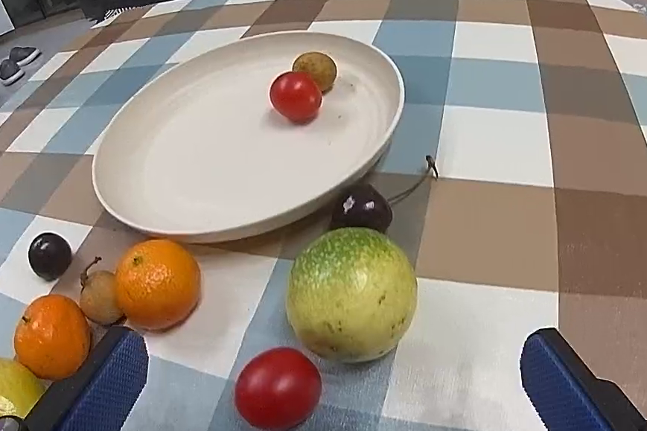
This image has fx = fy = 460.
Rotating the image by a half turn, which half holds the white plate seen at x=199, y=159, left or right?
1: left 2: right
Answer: 2
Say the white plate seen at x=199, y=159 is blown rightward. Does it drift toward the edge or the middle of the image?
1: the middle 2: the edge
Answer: 1
